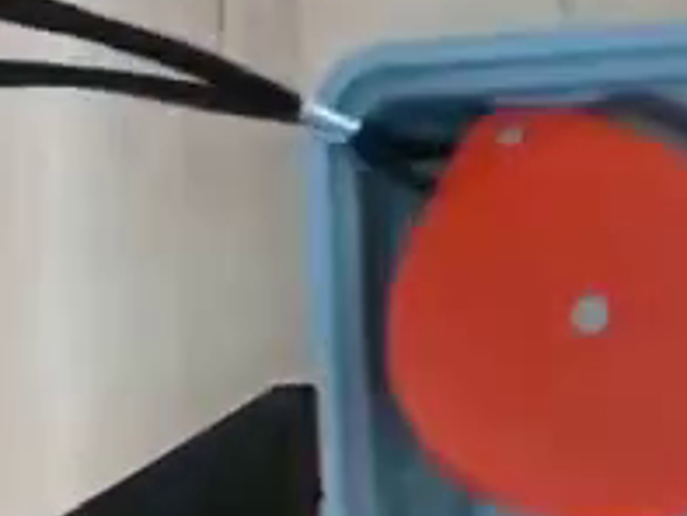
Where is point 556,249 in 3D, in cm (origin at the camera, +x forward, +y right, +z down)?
(16.1, 3.1, -0.1)

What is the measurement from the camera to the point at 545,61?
0.17m

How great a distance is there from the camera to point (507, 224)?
0.532ft

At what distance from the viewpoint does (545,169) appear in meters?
0.16

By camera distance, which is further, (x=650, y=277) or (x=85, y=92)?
(x=85, y=92)

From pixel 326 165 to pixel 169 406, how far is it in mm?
52

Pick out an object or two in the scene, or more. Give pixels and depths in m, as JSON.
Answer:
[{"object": "tape measure", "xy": [601, 322], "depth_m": 0.158}]

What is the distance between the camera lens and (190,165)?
0.19m

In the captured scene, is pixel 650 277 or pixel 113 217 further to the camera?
pixel 113 217

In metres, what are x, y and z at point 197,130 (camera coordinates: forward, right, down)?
(0.194, -0.024, -0.021)

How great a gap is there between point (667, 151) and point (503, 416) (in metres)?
0.05

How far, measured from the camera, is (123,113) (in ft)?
0.64

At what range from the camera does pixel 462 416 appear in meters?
0.16

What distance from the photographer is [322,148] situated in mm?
167

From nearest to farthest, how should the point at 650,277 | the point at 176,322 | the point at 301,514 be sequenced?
the point at 301,514
the point at 650,277
the point at 176,322

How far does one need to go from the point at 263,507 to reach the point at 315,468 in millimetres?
16

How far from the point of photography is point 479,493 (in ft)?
0.52

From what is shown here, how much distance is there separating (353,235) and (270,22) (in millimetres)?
47
